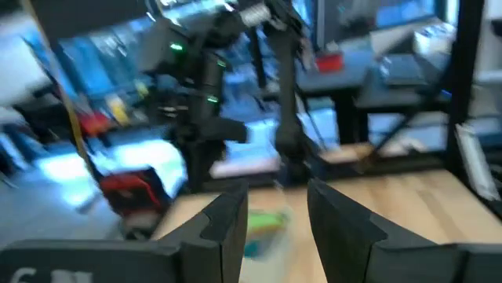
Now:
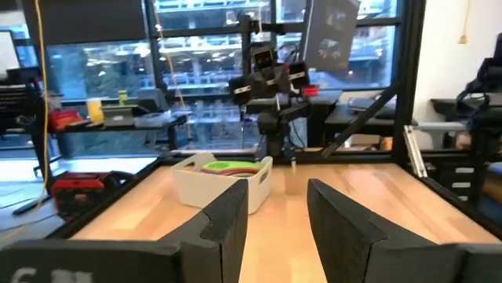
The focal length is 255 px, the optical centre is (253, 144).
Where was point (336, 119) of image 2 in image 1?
[368, 103]
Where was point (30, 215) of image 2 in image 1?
[89, 211]
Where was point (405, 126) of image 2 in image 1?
[460, 127]
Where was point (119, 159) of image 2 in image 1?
[155, 144]
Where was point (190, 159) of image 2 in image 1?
hidden
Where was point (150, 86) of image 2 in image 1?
hidden
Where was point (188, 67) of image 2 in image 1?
hidden
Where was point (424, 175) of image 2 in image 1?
[487, 195]
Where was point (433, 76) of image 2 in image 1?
out of view
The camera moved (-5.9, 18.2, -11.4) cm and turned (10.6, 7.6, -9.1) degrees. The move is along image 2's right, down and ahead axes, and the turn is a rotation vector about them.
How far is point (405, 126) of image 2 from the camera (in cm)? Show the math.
Match in image 1: (460, 127)
Lens distortion: small
Without the rotation = (460, 127) rotated by (-10.6, -7.6, 9.1) degrees = (408, 202)
Disparity in y = 202 − 126 = 76 px
Pixels from centre = 202 − 144 = 58 px
Depth = (focal length × move down − pixels from centre × move ahead) ÷ disparity = (255 × 18.2 − 58 × (-11.4)) ÷ 76 = (4641 − (-661.2)) ÷ 76 = 5302.2 ÷ 76 = 69.8 cm
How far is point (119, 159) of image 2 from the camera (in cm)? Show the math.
Match in image 1: (155, 144)
Lens distortion: small
Without the rotation = (155, 144) rotated by (-10.6, -7.6, 9.1) degrees = (110, 173)
Disparity in y = 173 − 159 = 14 px
Pixels from centre = 173 − 144 = 29 px
Depth = (focal length × move down − pixels from centre × move ahead) ÷ disparity = (255 × 18.2 − 29 × (-11.4)) ÷ 14 = (4641 − (-330.6)) ÷ 14 = 4971.6 ÷ 14 = 355.1 cm
